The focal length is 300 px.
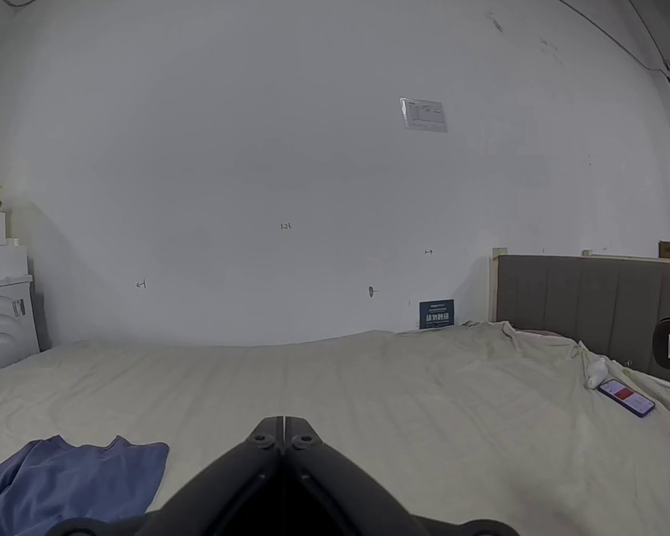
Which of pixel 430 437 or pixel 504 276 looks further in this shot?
pixel 504 276

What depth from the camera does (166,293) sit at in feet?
3.595

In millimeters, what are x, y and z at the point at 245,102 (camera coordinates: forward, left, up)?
(1123, 357, 724)

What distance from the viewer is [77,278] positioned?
1.019 meters

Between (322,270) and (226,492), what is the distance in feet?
3.746

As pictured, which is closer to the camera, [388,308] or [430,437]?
[430,437]

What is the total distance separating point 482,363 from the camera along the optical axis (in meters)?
0.773

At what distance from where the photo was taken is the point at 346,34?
1.176m

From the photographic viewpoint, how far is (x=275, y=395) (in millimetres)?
645

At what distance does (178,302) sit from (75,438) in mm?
793

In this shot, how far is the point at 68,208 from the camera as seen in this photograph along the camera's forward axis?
3.280 ft

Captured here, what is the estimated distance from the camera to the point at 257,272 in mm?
1156

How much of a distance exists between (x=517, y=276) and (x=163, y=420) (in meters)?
1.269

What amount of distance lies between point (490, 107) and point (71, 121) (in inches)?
83.97

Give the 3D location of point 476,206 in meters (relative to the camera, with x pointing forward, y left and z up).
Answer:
(1.302, -0.668, 0.290)

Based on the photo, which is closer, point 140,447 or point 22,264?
point 140,447

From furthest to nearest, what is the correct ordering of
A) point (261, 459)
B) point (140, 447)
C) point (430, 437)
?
point (430, 437)
point (140, 447)
point (261, 459)

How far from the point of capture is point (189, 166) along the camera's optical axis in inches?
43.19

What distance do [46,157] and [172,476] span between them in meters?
1.644

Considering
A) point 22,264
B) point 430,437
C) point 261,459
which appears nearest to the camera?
point 261,459

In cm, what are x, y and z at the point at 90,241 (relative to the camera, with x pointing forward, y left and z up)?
(102.8, 108.4, 14.1)

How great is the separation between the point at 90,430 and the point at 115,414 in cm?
8.0

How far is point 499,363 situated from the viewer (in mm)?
754
